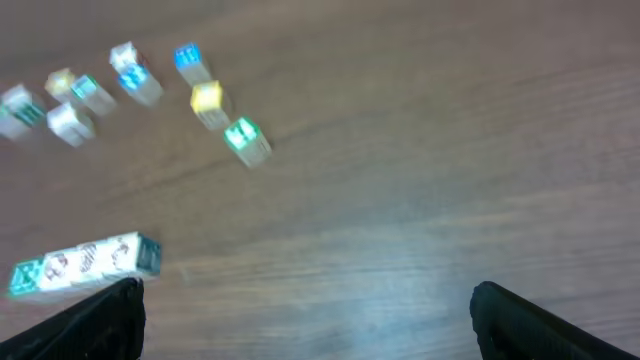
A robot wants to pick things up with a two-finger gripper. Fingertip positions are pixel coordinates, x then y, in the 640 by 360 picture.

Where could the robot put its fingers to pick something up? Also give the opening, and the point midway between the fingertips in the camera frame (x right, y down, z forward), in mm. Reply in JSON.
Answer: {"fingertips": [[192, 117], [243, 108]], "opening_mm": 61, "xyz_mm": [-110, -72, 359]}

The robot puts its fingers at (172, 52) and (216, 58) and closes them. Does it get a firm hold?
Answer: No

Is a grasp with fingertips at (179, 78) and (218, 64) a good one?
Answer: Yes

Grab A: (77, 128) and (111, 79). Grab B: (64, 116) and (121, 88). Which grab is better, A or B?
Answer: B

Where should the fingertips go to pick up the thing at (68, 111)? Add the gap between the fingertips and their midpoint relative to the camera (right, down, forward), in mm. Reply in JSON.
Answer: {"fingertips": [[63, 144], [115, 92]], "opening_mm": 90, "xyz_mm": [-288, -78, 409]}

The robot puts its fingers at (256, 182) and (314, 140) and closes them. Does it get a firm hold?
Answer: No

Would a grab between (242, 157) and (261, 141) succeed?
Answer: No

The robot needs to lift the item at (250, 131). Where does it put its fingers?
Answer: [[230, 164], [271, 132]]

